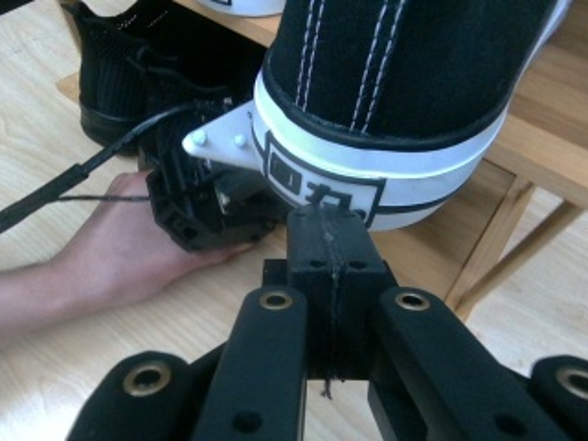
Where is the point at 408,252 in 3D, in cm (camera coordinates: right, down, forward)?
(9.7, 2.7, 34.3)

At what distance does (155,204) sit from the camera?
0.791ft

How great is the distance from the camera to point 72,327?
0.291 metres

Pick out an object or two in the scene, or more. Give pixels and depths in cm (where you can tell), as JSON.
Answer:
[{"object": "sneaker", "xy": [388, 101], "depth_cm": 12.0}, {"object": "dark shoes", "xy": [131, 63]}]

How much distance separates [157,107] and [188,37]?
0.274ft

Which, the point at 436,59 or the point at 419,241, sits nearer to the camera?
the point at 436,59

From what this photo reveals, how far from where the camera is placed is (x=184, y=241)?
9.75 inches

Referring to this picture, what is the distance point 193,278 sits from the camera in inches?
12.57

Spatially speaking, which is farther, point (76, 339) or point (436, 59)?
point (76, 339)

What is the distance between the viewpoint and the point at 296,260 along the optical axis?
8.5 cm

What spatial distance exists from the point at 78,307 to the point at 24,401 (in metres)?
0.081

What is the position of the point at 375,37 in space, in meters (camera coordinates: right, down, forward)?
(0.022, -0.050, 0.109)

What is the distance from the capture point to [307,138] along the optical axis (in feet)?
0.435

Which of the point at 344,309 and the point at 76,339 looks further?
the point at 76,339

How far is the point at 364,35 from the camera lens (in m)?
0.110

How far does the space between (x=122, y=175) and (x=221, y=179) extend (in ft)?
0.270

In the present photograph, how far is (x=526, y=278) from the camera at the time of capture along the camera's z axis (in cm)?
34.3

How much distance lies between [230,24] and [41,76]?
358mm
